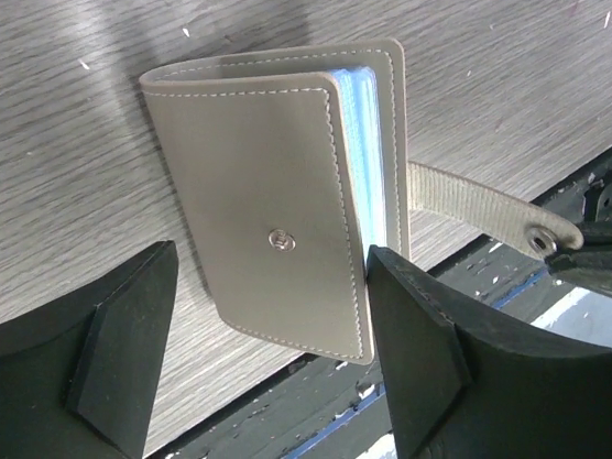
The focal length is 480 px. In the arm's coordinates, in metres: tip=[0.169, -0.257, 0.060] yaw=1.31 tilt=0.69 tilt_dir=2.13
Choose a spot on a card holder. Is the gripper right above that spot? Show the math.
Card holder: pixel (263, 195)
Going straight down, the gripper lands at: (248, 237)
Offset right in the image: about 0.002 m
Offset up in the image: about 0.017 m
Image right, in the arm's axes = (cos(yaw), sin(yaw)) = (cos(1.31), sin(1.31)) = (0.258, 0.966)
Image up, in the arm's axes = (-sin(yaw), cos(yaw)) = (-0.966, 0.258)
Move = offset right * image right + offset up * image up = 0.002 * (0.258, 0.966) + 0.017 * (-0.966, 0.258) = (-0.016, 0.006) m
Goal = tip + move = (0.169, -0.257) + (-0.016, 0.006) = (0.153, -0.251) m
Distance to move = sqrt((-0.016)^2 + 0.006^2) = 0.017 m
Lined up (within 0.02 m)? 0.017 < 0.02, so yes
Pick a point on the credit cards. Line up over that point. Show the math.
Credit cards: pixel (365, 151)
Going straight down, the gripper lands at: (248, 237)
Offset right in the image: about 0.024 m
Offset up in the image: about 0.033 m
Image right, in the arm's axes = (cos(yaw), sin(yaw)) = (cos(1.31), sin(1.31)) = (0.258, 0.966)
Image up, in the arm's axes = (-sin(yaw), cos(yaw)) = (-0.966, 0.258)
Move = offset right * image right + offset up * image up = 0.024 * (0.258, 0.966) + 0.033 * (-0.966, 0.258) = (-0.026, 0.032) m
Goal = tip + move = (0.169, -0.257) + (-0.026, 0.032) = (0.143, -0.225) m
Distance to move = sqrt((-0.026)^2 + 0.032^2) = 0.041 m
Lined up before the move (within 0.02 m)? 0.041 >= 0.02, so no
